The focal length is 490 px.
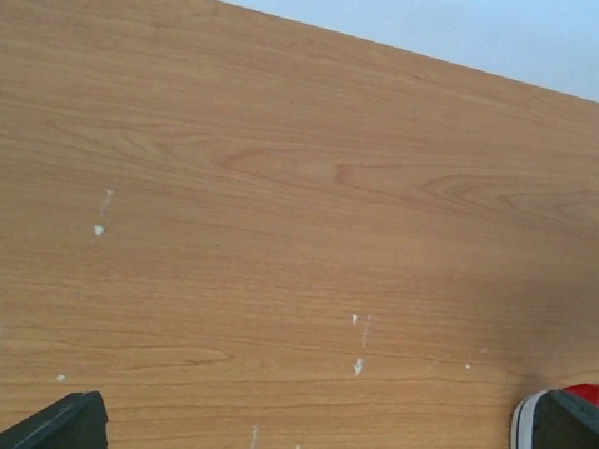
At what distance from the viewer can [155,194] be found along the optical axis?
39.1 cm

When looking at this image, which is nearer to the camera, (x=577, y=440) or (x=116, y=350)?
(x=577, y=440)

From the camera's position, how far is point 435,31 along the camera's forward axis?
1.876 ft

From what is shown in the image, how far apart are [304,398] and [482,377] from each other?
0.159 meters

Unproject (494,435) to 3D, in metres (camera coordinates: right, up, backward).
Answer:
(0.157, -0.169, -0.377)

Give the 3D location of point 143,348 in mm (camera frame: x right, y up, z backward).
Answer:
(-106, -84, -331)

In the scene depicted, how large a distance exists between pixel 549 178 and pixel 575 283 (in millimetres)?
134

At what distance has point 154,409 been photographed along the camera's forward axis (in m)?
0.314

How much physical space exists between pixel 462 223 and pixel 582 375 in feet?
0.586

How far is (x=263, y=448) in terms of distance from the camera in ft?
1.057

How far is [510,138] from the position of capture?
57.1 centimetres

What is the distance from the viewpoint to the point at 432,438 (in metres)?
0.361

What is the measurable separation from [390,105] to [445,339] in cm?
25.9

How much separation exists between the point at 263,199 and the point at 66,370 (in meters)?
0.197

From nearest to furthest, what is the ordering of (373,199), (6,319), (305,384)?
(6,319) < (305,384) < (373,199)

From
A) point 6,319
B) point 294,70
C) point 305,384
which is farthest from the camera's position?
point 294,70

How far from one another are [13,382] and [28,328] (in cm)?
3.4

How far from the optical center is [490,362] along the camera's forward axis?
16.13 inches

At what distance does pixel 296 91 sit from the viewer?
19.53 inches

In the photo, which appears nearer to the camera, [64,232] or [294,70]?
[64,232]

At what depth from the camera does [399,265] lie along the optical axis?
1.409ft

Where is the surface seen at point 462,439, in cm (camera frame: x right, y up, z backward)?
(12.7, -16.8, -36.8)

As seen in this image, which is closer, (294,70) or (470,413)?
(470,413)
